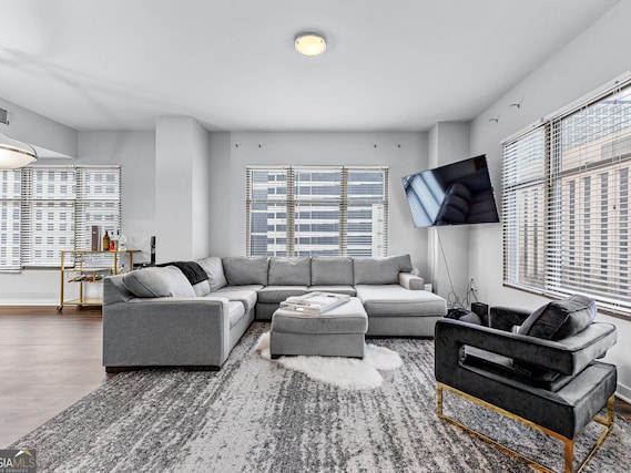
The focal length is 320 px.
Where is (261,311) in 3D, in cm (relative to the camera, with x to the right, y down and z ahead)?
(-69, 96, 406)

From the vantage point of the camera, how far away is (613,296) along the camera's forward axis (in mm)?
2195

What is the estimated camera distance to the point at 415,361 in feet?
9.26

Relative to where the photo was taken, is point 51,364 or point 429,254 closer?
point 51,364

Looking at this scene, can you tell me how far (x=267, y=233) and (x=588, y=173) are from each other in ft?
12.7

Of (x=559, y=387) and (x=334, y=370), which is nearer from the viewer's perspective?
(x=559, y=387)

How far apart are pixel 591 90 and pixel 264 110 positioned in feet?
10.7

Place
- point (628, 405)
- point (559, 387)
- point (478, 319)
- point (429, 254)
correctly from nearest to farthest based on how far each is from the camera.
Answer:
point (559, 387), point (628, 405), point (478, 319), point (429, 254)

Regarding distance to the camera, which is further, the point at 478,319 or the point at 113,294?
the point at 478,319

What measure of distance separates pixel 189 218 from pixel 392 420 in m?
3.56

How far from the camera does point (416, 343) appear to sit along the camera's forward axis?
129 inches

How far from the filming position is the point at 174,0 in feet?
7.18

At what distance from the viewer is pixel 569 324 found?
1513mm

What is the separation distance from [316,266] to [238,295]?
4.34 feet

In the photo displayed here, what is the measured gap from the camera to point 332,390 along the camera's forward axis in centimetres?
229

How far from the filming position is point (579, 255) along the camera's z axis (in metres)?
2.48

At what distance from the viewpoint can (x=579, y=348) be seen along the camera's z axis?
139 cm

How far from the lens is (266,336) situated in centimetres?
344

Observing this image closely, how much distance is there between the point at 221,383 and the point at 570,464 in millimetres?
2122

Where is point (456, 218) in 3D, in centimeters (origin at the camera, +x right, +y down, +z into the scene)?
(172, -22, 383)

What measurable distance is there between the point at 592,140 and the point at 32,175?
23.3 ft

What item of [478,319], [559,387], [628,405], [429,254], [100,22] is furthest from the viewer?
[429,254]

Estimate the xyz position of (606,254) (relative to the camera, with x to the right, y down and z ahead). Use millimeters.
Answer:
(2081, 127, 2232)
